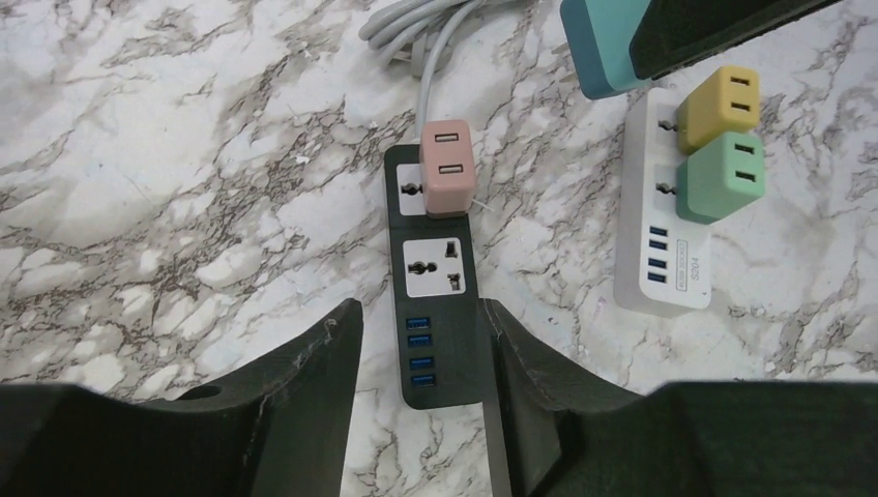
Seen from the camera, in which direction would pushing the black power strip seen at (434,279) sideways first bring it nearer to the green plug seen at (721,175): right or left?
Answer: right
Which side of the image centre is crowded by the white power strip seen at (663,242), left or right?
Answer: right
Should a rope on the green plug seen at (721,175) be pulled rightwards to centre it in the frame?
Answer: no
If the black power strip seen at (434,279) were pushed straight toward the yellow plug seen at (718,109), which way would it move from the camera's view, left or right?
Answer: right
